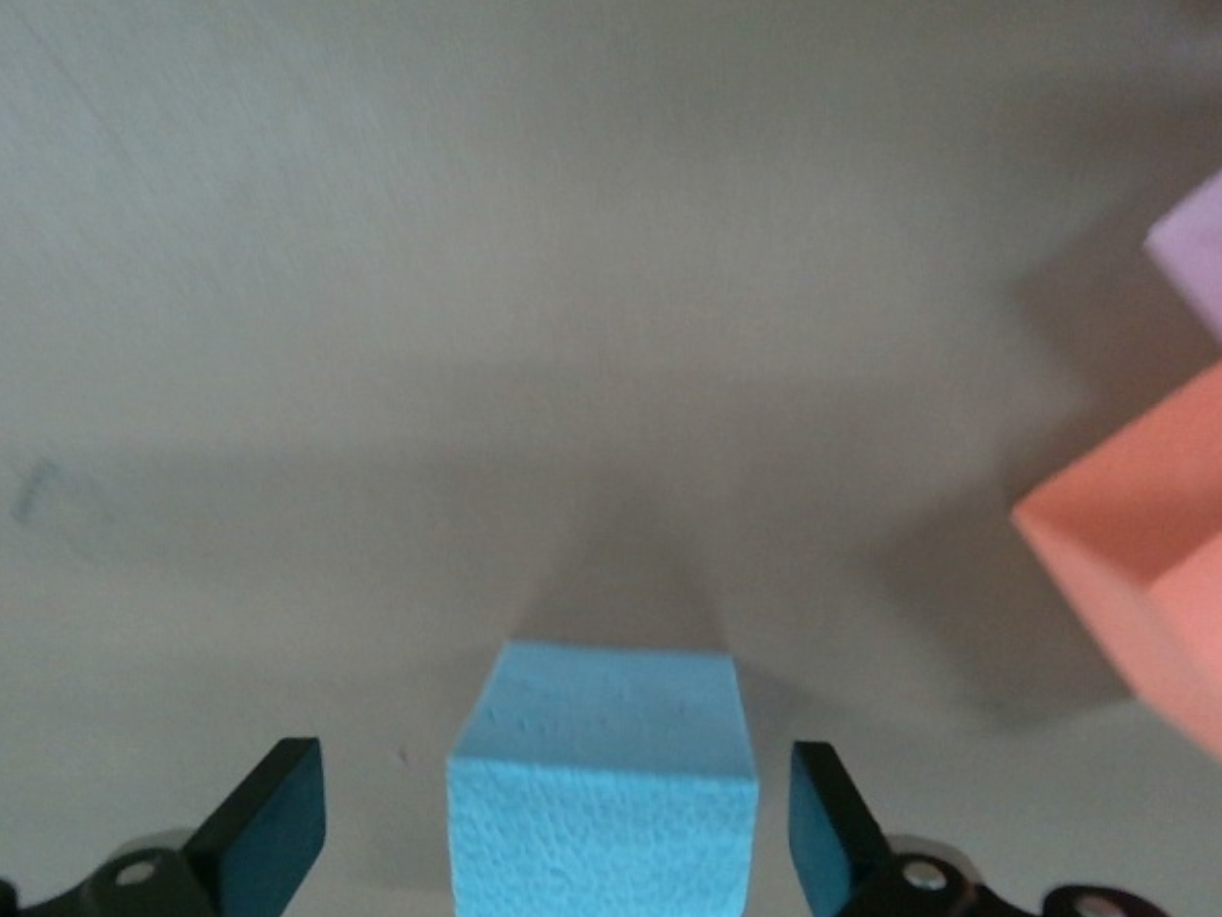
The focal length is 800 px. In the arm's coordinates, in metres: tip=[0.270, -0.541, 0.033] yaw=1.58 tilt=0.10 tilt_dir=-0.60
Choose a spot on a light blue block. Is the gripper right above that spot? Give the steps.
Light blue block: pixel (602, 769)
Where the gripper would land: (556, 786)
Error right in the image ~ 0.010 m
Error up in the image ~ 0.013 m
Image right, in the arm's axes = (cos(yaw), sin(yaw)) = (cos(1.58), sin(1.58)) = (-0.009, 1.000)
Image up, in the arm's axes = (-sin(yaw), cos(yaw)) = (-1.000, -0.009)
Move = error right * image right + error up * image up = 0.010 * (-0.009, 1.000) + 0.013 * (-1.000, -0.009) = (-0.013, 0.010) m
Target = tip + move = (0.270, -0.541) + (-0.013, 0.010) = (0.257, -0.531) m
Distance to move = sqrt((-0.013)**2 + 0.010**2) = 0.016 m
Lined up (within 0.02 m)? 0.016 < 0.02, so yes
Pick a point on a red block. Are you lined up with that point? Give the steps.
Red block: pixel (1142, 528)
Where the gripper would land: (556, 786)
Error right in the image ~ 0.114 m
Error up in the image ~ 0.054 m
Image right, in the arm's axes = (cos(yaw), sin(yaw)) = (cos(1.58), sin(1.58)) = (-0.009, 1.000)
Image up, in the arm's axes = (-sin(yaw), cos(yaw)) = (-1.000, -0.009)
Move = error right * image right + error up * image up = 0.114 * (-0.009, 1.000) + 0.054 * (-1.000, -0.009) = (-0.055, 0.114) m
Target = tip + move = (0.270, -0.541) + (-0.055, 0.114) = (0.215, -0.427) m
Distance to move = sqrt((-0.055)**2 + 0.114**2) = 0.127 m
Lined up (within 0.02 m)? 0.127 >= 0.02, so no
